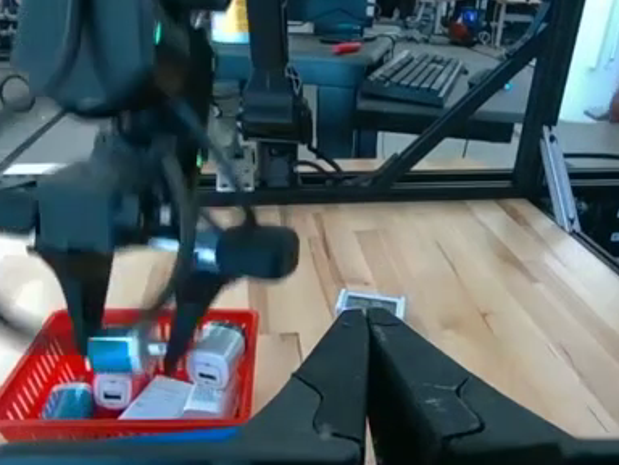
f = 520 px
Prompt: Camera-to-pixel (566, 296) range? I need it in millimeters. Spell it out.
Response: five hundred twenty-six millimetres

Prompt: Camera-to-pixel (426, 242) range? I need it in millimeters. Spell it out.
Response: six hundred nineteen millimetres

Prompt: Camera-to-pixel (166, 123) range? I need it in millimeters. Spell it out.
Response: two hundred eighty-eight millimetres

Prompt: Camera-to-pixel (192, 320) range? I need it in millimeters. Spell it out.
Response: three hundred twenty millimetres

